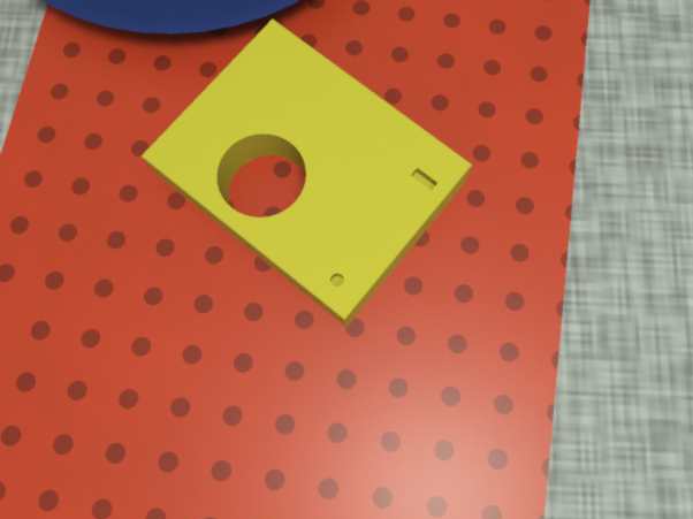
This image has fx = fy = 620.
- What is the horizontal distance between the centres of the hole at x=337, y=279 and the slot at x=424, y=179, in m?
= 0.06
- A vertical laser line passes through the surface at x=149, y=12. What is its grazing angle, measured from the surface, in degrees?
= 68
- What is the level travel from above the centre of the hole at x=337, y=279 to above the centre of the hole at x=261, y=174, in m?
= 0.06
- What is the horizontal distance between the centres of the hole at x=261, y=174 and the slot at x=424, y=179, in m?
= 0.07
